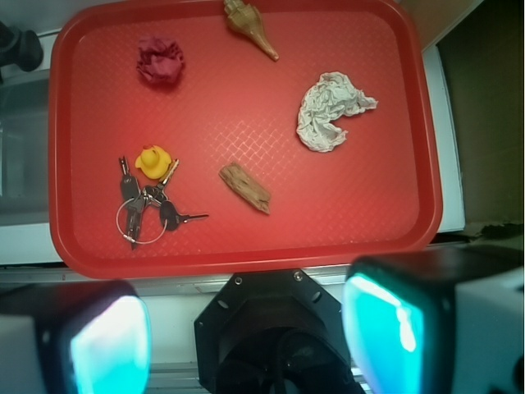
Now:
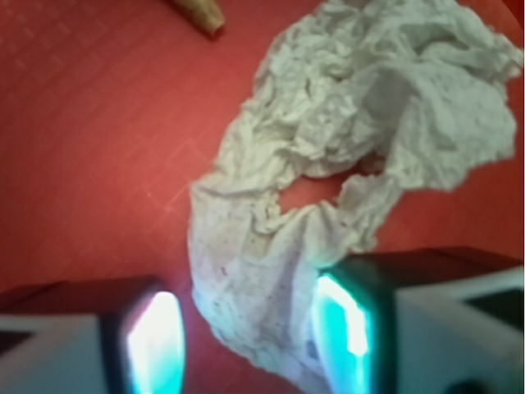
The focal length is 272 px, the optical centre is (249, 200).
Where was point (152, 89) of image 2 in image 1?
[263, 81]
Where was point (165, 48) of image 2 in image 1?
[266, 69]
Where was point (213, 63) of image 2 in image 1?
[279, 73]
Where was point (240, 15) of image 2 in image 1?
[286, 58]
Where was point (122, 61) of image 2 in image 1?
[255, 73]
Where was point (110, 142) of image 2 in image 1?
[253, 95]
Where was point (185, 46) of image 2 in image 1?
[271, 68]
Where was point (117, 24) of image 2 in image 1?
[252, 62]
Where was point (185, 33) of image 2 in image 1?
[271, 64]
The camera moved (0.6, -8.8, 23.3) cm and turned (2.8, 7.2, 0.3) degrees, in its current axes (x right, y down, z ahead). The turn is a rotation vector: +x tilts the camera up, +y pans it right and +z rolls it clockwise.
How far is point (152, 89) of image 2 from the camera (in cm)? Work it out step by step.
Match in image 1: (263, 81)
Lens distortion: small
Without the rotation = (263, 81) rotated by (-2.8, -7.2, -0.3) degrees = (228, 96)
Shift in x = 228 - 152 = 76 px
Pixels from centre = 228 - 249 = -21 px
Depth = (focal length * move right - pixels from centre * move ahead) / shift = (272 * 0.6 - (-21) * 23.3) / 76 = (163.2 - (-489.3)) / 76 = 652.5 / 76 = 8.6 cm
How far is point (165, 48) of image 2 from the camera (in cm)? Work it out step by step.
Match in image 1: (266, 69)
Lens distortion: small
Without the rotation = (266, 69) rotated by (-2.8, -7.2, -0.3) degrees = (231, 85)
Shift in x = 231 - 165 = 66 px
Pixels from centre = 231 - 249 = -18 px
Depth = (focal length * move right - pixels from centre * move ahead) / shift = (272 * 0.6 - (-18) * 23.3) / 66 = (163.2 - (-419.4)) / 66 = 582.6 / 66 = 8.8 cm
